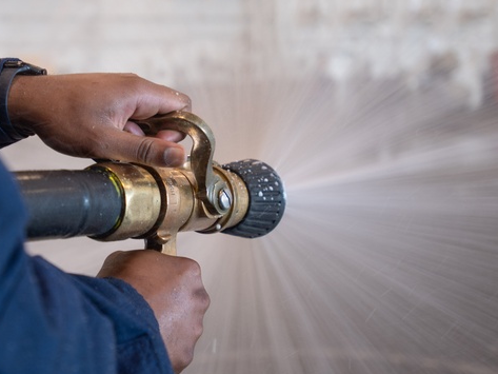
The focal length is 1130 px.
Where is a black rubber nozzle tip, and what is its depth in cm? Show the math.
Position in the image: (258, 198)
Edges: (257, 160), (259, 236)
Apparent span = sqrt((259 - 257)**2 + (236 - 160)**2) = 76 px
Actual span ~ 5.7 cm
Depth = focal length * actual span / apparent span = 1130 * 5.7 / 76 = 84.8 cm
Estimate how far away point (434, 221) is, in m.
1.16
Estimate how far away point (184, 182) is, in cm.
78.8
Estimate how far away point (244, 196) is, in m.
0.84
